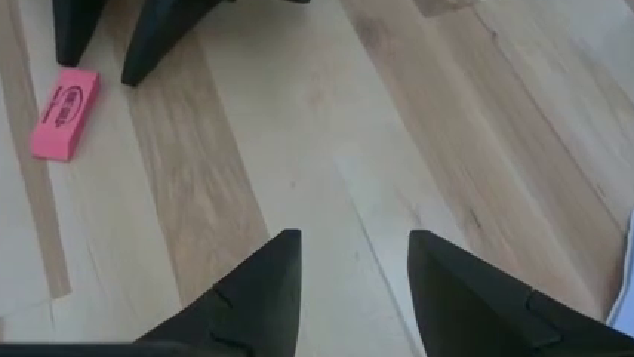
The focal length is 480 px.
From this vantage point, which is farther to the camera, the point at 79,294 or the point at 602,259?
the point at 602,259

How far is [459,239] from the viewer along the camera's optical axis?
23.3 centimetres

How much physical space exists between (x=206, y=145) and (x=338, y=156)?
6.7cm

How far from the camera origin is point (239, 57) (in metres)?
0.266

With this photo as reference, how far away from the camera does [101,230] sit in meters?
0.223

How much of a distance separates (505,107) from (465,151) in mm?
39

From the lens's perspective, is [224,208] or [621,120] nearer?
[224,208]

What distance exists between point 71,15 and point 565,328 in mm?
260

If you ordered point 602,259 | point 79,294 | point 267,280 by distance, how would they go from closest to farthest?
point 267,280 → point 79,294 → point 602,259

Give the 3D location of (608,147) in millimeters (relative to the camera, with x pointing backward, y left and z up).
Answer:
(-260, -157, 17)

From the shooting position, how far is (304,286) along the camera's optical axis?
21.9 centimetres

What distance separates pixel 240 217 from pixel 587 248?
16.8 centimetres

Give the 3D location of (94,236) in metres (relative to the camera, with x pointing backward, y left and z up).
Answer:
(-0.221, 0.103, -0.027)

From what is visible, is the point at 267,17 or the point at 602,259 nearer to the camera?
the point at 602,259

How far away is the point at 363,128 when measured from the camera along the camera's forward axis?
0.254 meters

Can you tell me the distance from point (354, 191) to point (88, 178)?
130mm

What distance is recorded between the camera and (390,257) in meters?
0.228

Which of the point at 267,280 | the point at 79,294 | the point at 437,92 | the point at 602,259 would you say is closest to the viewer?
the point at 267,280

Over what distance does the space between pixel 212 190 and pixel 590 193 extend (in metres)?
0.191

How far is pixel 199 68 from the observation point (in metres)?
0.261

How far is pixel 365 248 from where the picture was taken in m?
0.228

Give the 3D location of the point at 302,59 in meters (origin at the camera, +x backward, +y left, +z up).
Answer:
(-0.268, 0.008, 0.066)

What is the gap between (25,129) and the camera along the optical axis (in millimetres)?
240
